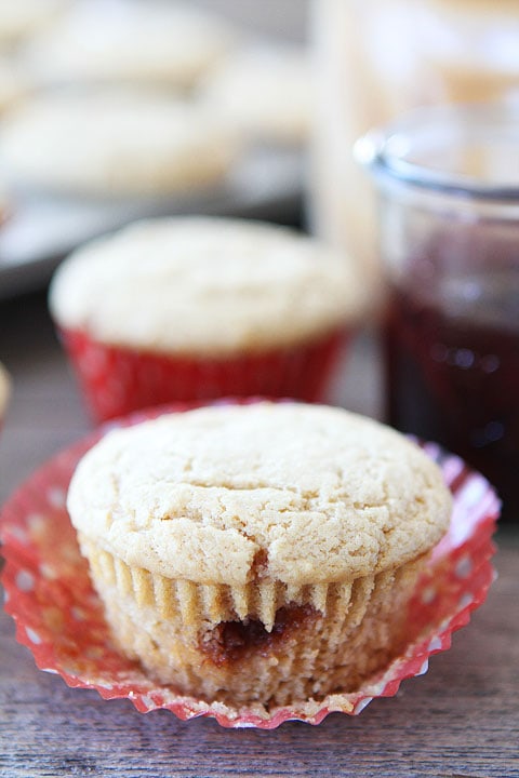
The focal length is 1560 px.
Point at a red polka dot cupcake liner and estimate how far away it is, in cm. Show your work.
Position in the image: (197, 375)
Opposite edges: (78, 377), (333, 369)
Span in the image = sqrt((333 - 78)^2 + (377 - 369)^2) = 255 px
Real span ≈ 6.3 cm
Distance = focal length * real span / span in the image = 1560 * 6.3 / 255 = 38.5 cm
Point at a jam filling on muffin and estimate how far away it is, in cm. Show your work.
Position in the image: (254, 634)
Opposite edges: (201, 652), (320, 613)
Span in the image = sqrt((320 - 201)^2 + (652 - 613)^2) = 125 px
Real span ≈ 2.2 cm
Distance = focal length * real span / span in the image = 1560 * 2.2 / 125 = 27.5 cm
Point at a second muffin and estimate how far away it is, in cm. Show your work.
Position in the image: (203, 312)
Opposite edges: (56, 321), (361, 304)
Span in the image = sqrt((361 - 56)^2 + (321 - 304)^2) = 305 px
Real span ≈ 7.5 cm
Distance = focal length * real span / span in the image = 1560 * 7.5 / 305 = 38.4 cm
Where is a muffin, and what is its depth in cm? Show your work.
Position in the image: (258, 548)
Opposite edges: (80, 541), (430, 548)
Span in the image = sqrt((430 - 80)^2 + (548 - 541)^2) = 350 px
Real span ≈ 6.2 cm
Distance = focal length * real span / span in the image = 1560 * 6.2 / 350 = 27.6 cm
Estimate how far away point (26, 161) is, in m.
0.51
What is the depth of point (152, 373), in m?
0.38
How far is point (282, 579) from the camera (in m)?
0.27
